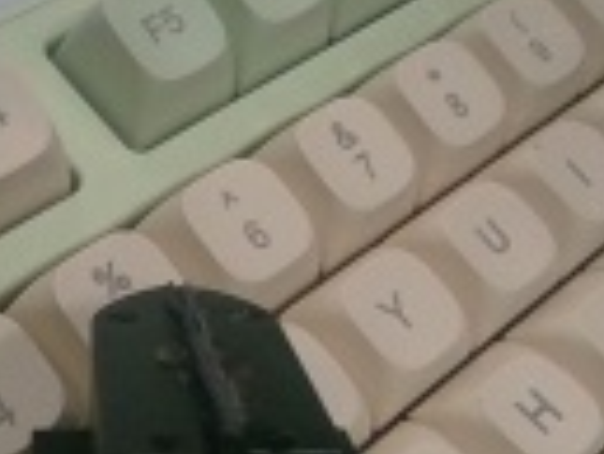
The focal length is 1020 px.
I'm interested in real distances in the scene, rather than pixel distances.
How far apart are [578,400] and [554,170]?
0.03 meters

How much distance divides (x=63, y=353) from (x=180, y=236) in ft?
0.07

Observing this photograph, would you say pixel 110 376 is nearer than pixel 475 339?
Yes

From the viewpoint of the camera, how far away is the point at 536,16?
0.16m

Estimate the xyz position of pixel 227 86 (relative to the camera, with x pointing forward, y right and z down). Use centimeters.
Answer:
(13.7, -1.0, -1.8)

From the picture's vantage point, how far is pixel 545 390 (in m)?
0.13

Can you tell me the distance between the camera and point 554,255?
0.14 m

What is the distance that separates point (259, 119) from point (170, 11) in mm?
18

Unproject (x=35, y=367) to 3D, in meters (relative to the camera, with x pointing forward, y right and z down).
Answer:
(0.102, -0.027, 0.014)

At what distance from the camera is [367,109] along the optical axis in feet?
0.45

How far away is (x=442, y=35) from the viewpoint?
15.4cm

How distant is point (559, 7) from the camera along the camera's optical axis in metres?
0.16

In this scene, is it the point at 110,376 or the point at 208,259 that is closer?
the point at 110,376

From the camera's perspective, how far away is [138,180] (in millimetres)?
127

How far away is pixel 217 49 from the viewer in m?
0.13

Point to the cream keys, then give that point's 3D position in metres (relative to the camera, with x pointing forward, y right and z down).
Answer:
(390,325), at (0.124, 0.010, 0.012)

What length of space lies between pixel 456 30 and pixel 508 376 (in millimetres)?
51
